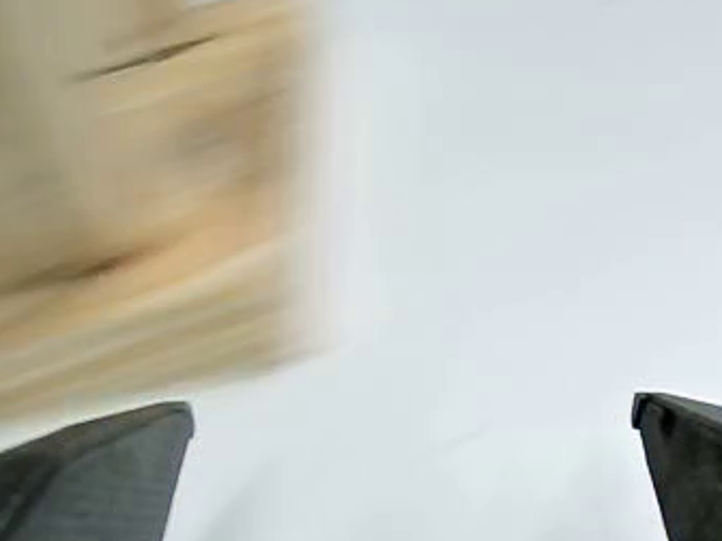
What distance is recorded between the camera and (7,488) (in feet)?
0.222

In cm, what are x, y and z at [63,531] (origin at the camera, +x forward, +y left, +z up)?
(6.9, 3.1, -2.7)

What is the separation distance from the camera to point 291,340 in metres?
0.160

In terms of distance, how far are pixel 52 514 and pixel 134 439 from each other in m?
0.019

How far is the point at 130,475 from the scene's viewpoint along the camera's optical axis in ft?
0.278

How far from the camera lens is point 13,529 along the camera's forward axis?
6.3cm

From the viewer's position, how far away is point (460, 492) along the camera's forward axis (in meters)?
0.120

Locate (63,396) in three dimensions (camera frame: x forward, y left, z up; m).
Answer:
(0.155, 0.067, -0.029)

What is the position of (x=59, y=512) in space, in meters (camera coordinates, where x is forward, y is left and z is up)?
(0.069, 0.031, -0.025)

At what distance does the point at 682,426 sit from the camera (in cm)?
8.1

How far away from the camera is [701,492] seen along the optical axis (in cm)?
7.5

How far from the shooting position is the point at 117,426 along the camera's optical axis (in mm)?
85

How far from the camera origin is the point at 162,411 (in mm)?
98
